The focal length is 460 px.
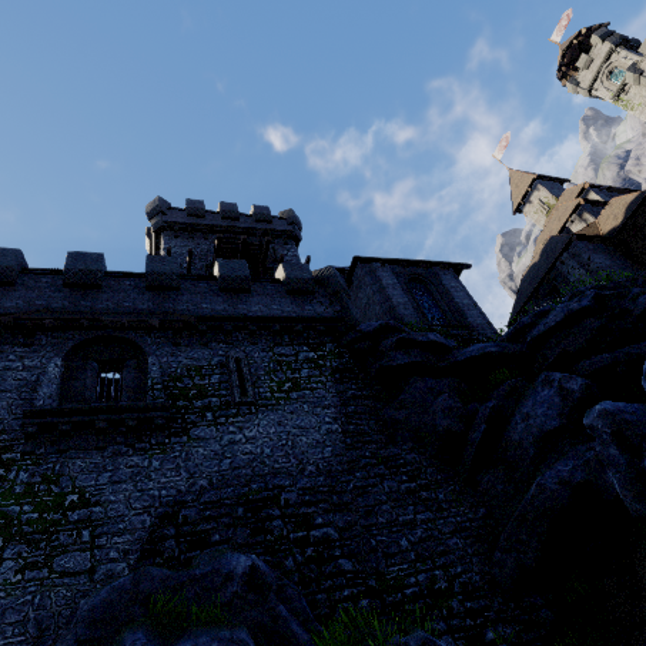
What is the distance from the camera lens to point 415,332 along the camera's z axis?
19006 mm

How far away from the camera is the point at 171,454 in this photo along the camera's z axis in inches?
555

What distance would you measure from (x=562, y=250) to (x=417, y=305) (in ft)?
32.9

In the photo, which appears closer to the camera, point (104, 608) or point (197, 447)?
point (104, 608)

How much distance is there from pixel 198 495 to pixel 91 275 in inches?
396

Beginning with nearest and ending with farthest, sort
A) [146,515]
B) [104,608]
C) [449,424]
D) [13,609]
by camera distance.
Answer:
[104,608], [13,609], [146,515], [449,424]

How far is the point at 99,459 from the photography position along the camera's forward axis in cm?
1338

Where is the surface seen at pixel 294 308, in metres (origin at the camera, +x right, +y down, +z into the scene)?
(-1.28, -0.58, 20.22)

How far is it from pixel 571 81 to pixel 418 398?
200ft

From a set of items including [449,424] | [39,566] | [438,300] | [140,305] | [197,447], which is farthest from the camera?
[438,300]

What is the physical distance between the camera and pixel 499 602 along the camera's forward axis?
12.2m

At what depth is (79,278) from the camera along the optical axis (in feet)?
58.3

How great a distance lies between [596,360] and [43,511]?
17.9m

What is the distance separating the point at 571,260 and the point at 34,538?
1088 inches

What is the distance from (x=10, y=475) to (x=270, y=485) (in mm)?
7260

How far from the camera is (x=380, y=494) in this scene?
14366 millimetres

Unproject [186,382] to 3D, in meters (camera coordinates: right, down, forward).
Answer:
(-4.94, 2.19, 16.26)

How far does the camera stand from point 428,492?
577 inches

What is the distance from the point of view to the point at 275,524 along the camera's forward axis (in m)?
12.7

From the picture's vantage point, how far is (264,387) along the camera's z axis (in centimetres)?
1702

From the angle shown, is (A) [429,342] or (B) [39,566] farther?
(A) [429,342]

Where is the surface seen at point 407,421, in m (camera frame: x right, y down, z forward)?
(3.08, 3.66, 16.73)
